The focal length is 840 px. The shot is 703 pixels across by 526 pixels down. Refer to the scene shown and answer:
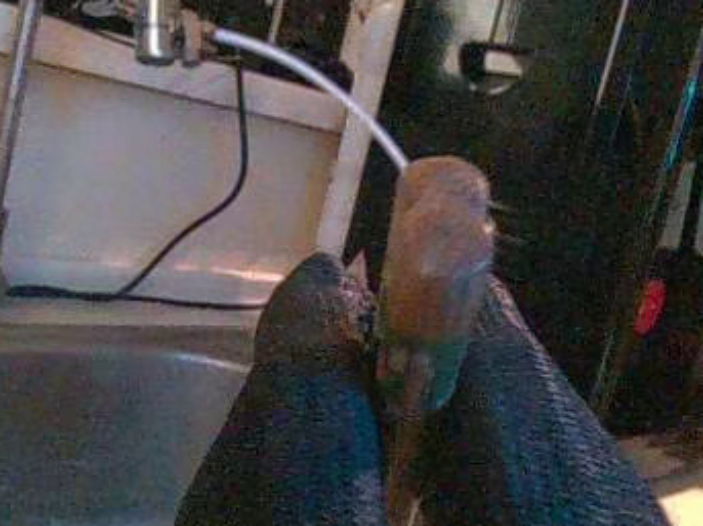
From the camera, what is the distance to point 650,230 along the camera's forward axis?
0.588 m

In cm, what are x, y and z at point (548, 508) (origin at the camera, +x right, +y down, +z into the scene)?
(1.5, 1.8, 6.2)

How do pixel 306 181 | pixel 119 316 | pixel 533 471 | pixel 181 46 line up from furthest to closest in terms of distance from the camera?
pixel 306 181 → pixel 119 316 → pixel 181 46 → pixel 533 471

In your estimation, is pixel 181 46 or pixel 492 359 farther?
pixel 181 46

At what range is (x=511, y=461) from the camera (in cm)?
6.6

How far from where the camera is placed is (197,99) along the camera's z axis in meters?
0.735

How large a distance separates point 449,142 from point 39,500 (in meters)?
0.438

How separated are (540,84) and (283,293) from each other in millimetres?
593

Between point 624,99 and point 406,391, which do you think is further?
point 624,99

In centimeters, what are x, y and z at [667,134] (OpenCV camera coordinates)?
(21.8, -8.9, 58.0)

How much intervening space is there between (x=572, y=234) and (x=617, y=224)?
3.4 cm

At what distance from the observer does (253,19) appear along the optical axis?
819 millimetres

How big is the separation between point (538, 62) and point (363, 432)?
0.619m

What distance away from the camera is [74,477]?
0.648 m

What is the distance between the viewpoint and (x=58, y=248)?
701 mm

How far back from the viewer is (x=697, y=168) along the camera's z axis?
61.7 cm

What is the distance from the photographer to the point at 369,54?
77.2 cm

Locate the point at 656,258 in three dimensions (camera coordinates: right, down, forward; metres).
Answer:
(0.221, -0.003, 0.610)

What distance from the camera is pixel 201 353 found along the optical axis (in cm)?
68.2

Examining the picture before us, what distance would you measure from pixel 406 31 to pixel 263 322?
0.690 metres

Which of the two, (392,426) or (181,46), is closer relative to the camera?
(392,426)

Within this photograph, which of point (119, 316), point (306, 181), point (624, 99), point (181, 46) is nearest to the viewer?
point (181, 46)

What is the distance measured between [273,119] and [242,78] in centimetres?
8.6
